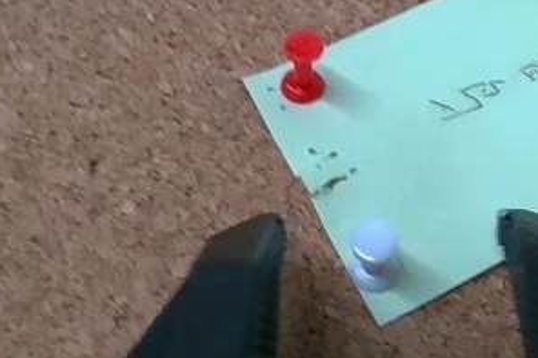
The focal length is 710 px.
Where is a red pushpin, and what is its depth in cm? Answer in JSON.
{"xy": [304, 66], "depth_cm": 12.1}
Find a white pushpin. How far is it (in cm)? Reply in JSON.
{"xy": [371, 248], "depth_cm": 10.7}
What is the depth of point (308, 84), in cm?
12.5
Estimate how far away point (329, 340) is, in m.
0.105
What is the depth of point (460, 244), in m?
0.112
